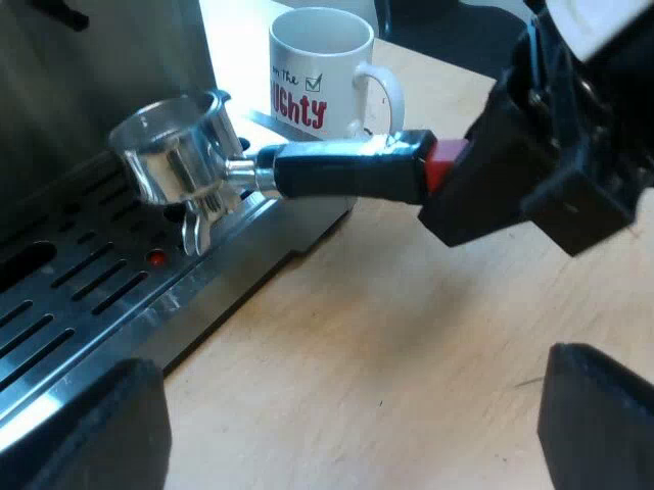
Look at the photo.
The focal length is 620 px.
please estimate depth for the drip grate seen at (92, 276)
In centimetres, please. 33.6 centimetres.
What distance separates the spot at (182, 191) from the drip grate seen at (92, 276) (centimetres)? 8.2 centimetres.
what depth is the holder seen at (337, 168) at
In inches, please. 10.7 inches.
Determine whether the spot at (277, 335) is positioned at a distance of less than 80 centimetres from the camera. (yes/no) Yes.
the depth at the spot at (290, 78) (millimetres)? 467 millimetres.
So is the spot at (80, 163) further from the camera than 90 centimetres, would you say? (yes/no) No.
